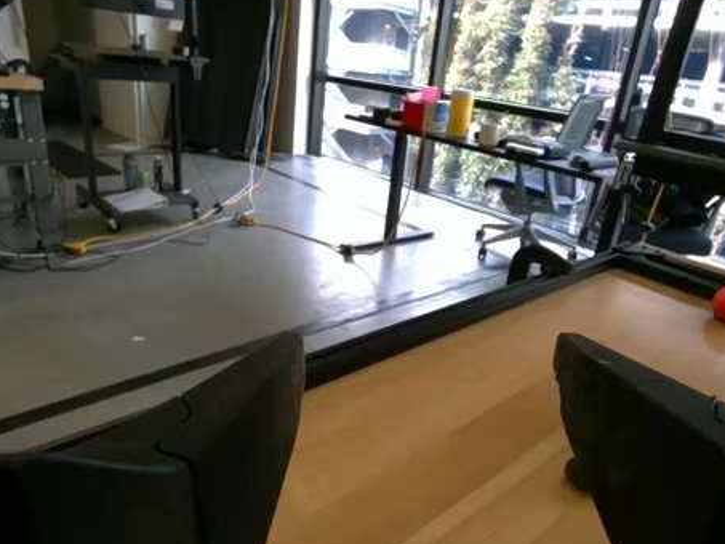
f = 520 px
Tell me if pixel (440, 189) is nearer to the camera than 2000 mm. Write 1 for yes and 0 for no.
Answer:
0
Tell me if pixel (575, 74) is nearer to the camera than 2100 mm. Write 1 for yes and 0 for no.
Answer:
0
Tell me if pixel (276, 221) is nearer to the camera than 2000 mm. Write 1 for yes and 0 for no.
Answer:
0
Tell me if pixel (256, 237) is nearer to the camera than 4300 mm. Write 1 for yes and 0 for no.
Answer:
1
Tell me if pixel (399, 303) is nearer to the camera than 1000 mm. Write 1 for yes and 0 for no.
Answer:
0
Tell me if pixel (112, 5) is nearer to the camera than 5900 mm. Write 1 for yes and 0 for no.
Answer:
1
